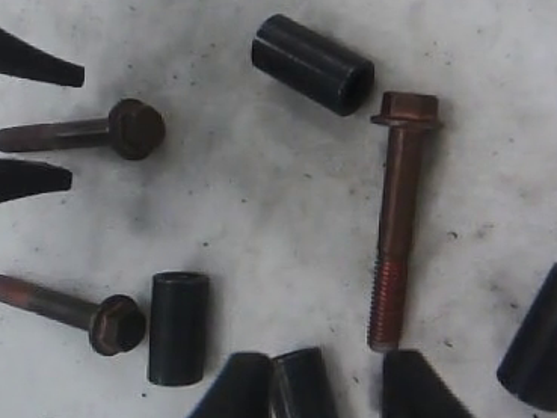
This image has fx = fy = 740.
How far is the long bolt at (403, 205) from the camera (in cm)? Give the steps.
Real size ≈ 6.7 cm
Opposite edges: (401, 328), (406, 93)
Apparent size = √((406 - 401)² + (328 - 93)²) = 235 px
Depth = focal length · real size / apparent size = 740 · 6.7 / 235 = 21.1 cm
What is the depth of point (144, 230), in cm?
25.2
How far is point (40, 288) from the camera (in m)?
0.263
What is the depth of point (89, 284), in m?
0.262
